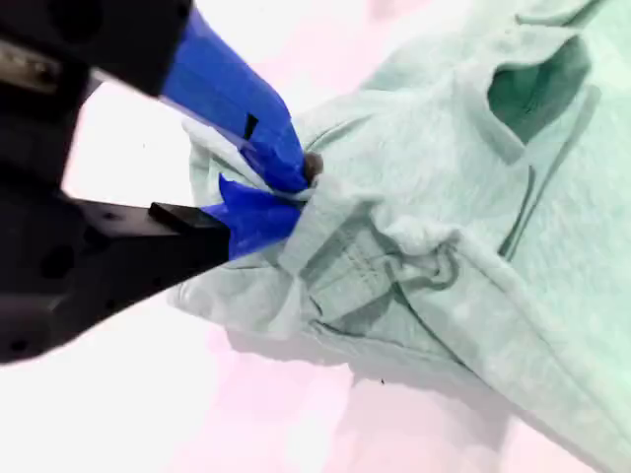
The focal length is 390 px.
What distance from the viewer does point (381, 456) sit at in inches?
4.67

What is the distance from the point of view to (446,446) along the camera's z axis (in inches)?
4.17

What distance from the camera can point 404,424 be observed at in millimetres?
117

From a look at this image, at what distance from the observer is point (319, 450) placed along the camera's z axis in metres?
0.14

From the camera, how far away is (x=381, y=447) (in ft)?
0.39
